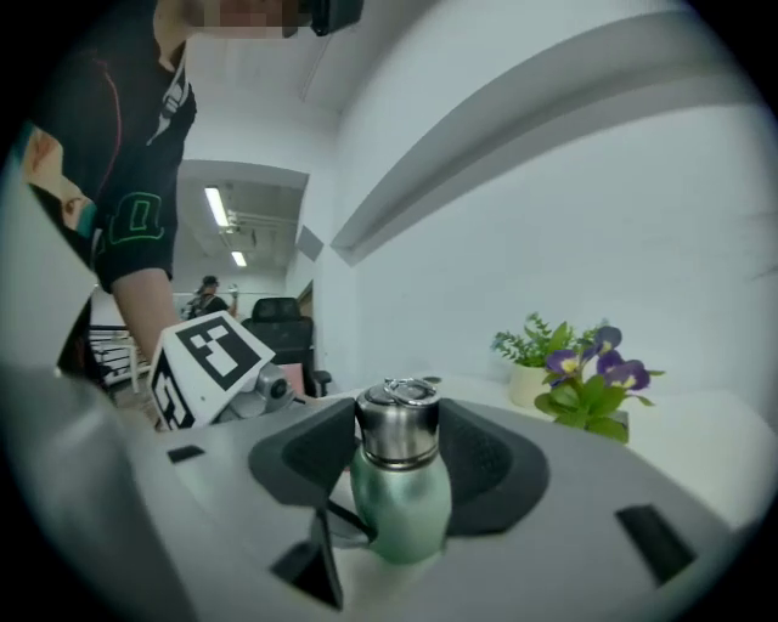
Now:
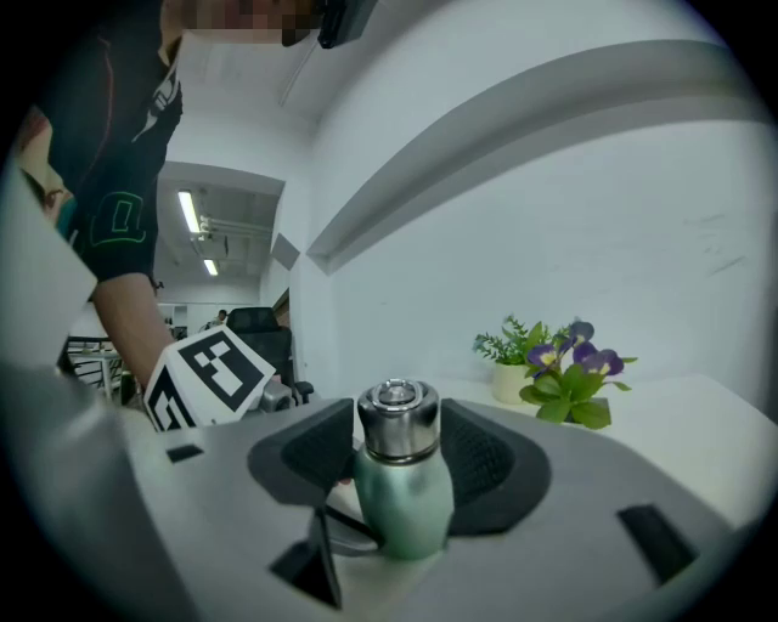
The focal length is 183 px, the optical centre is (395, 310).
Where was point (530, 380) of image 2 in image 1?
[547, 388]
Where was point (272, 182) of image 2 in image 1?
[296, 176]
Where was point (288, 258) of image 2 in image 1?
[313, 249]
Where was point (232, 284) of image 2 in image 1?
[260, 275]
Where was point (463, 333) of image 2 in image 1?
[482, 331]
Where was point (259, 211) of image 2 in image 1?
[285, 204]
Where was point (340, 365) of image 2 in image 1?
[360, 355]
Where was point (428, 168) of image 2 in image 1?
[451, 157]
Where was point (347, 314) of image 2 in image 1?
[368, 305]
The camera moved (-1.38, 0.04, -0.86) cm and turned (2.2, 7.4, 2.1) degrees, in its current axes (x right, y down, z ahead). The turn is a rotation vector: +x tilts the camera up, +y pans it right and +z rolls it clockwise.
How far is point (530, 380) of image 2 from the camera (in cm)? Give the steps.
In image 1: (547, 388)
Lens distortion: too large to triangulate
Estimated depth ≈ 29.0 cm
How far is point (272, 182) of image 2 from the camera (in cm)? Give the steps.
In image 1: (296, 176)
Lens distortion: too large to triangulate
Estimated depth ≈ 115.2 cm
